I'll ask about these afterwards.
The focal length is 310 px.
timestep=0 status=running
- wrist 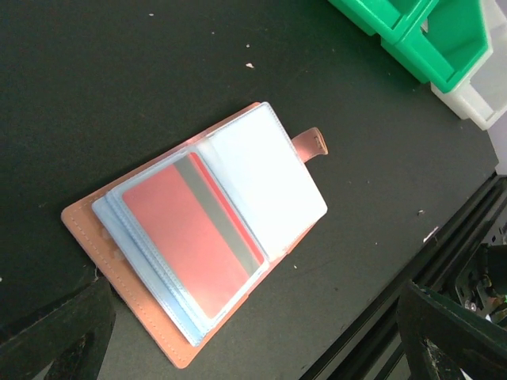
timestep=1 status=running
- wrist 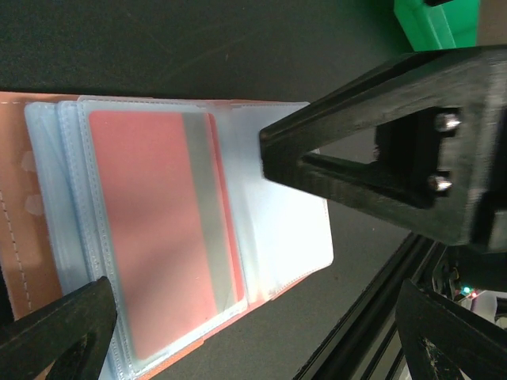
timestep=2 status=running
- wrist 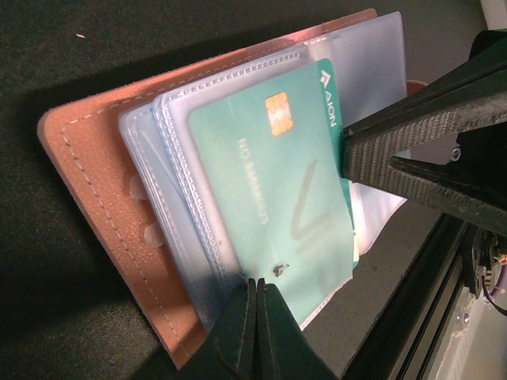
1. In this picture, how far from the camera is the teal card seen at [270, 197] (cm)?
about 9.5 cm
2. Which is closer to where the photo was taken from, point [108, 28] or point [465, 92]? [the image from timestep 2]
point [108, 28]
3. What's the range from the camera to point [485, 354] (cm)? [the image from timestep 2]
about 38.1 cm
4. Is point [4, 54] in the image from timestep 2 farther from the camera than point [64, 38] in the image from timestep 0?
no
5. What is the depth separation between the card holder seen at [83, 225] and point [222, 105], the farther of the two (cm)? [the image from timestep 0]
about 7.2 cm
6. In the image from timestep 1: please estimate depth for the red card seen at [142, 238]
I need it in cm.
about 10.8 cm
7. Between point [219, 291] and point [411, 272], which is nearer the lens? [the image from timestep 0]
point [219, 291]
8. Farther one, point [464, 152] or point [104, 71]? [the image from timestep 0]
point [464, 152]
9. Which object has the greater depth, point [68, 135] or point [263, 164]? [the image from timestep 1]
point [263, 164]
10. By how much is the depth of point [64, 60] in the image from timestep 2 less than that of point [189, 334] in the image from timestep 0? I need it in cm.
9.6 cm
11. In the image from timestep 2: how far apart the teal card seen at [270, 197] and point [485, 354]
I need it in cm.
about 44.9 cm
